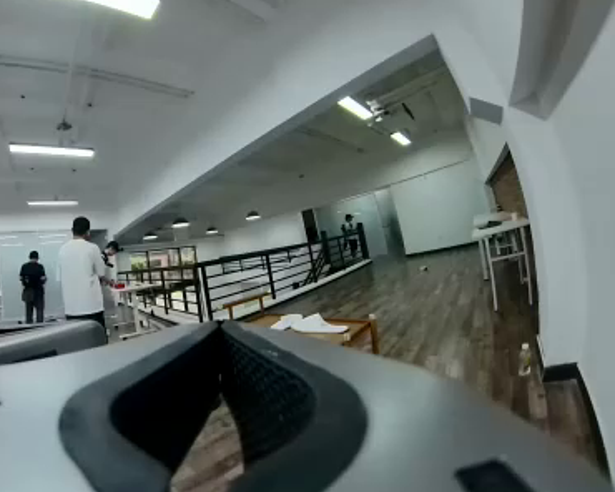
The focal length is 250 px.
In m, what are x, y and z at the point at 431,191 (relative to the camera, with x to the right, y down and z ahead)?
(3.025, -1.193, 6.092)

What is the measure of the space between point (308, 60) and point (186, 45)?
1.453 m

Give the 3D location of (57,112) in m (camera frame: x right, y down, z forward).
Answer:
(-3.607, -1.939, 2.144)

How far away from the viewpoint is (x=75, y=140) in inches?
117.26

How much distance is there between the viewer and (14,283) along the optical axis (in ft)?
11.145

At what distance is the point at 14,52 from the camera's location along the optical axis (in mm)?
877

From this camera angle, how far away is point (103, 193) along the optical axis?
16.467ft

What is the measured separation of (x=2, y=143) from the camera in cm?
207.5

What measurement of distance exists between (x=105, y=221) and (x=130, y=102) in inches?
153.71

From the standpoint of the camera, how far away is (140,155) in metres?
4.108

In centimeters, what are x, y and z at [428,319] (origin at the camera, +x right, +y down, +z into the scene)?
(128.6, 78.4, 273.0)

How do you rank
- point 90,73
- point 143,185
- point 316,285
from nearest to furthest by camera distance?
point 90,73, point 143,185, point 316,285

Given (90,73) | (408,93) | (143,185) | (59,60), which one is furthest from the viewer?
(143,185)

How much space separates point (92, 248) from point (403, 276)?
5.050m

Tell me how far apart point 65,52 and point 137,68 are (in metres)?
0.866

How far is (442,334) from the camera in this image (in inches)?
89.71

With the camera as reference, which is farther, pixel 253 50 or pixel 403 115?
pixel 403 115

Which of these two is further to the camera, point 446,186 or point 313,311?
point 446,186

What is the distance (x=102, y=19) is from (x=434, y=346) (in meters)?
4.167

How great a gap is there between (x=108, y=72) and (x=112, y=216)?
14.989 feet

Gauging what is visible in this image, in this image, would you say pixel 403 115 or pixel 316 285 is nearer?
pixel 403 115

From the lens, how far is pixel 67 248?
1528 mm

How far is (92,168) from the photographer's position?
165.92 inches
